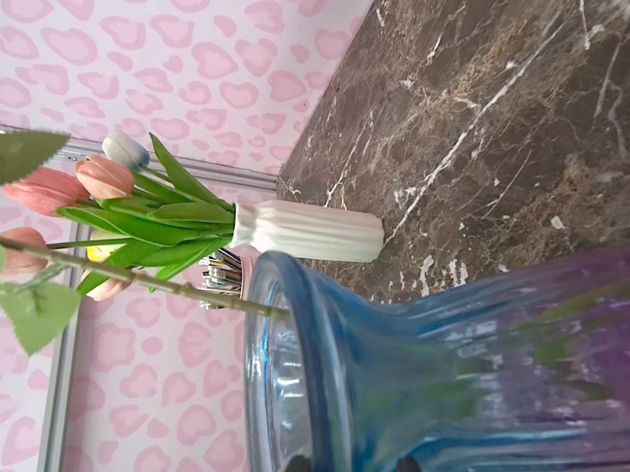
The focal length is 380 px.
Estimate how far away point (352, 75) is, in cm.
58.3
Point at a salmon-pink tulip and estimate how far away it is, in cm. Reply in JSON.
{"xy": [105, 177], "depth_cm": 30.3}
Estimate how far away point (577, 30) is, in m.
0.269
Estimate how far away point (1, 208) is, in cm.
70.6
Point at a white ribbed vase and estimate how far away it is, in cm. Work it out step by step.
Pixel: (307, 230)
Opposite edges: (235, 220), (383, 243)
Apparent span = √((383 − 235)² + (243 − 220)²) = 150 px
True span ≈ 18.0 cm
Depth = focal length × true span / apparent span = 380 × 18.0 / 150 = 45.6 cm
